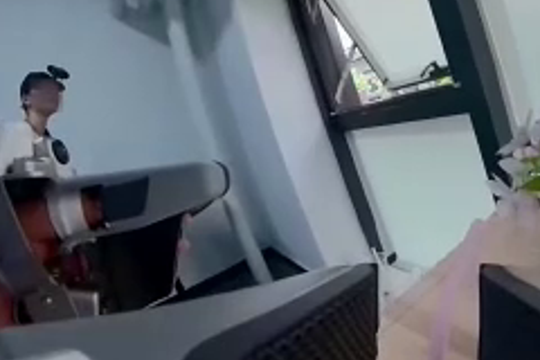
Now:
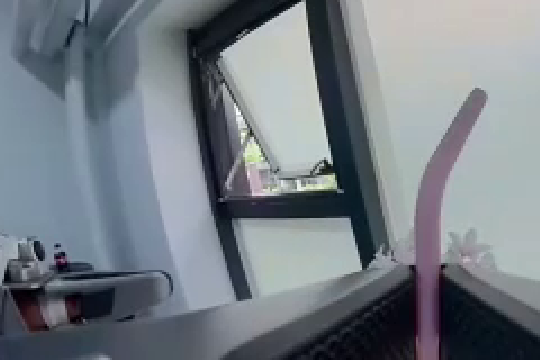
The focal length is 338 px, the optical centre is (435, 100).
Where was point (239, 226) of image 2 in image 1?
[353, 137]
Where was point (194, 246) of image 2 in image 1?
[311, 163]
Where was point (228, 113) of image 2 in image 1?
[329, 27]
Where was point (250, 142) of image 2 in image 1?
[356, 54]
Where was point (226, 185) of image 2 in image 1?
[336, 99]
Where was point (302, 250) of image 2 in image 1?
[420, 154]
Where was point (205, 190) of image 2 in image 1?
[316, 106]
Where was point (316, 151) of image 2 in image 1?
[424, 54]
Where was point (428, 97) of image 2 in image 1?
out of view
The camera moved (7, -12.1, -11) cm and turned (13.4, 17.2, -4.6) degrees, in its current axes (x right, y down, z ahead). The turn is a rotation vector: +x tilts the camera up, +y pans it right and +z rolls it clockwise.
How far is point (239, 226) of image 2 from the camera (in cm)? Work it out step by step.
Same point in image 1: (353, 137)
Lens distortion: too large to triangulate
Depth ≈ 145.1 cm
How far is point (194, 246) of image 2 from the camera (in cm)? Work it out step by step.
Same point in image 1: (311, 163)
Lens distortion: too large to triangulate
Depth ≈ 128.6 cm
